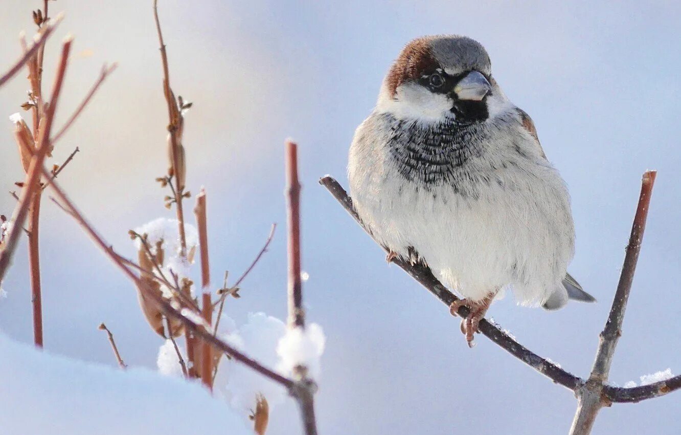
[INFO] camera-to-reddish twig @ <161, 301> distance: 0.362 m
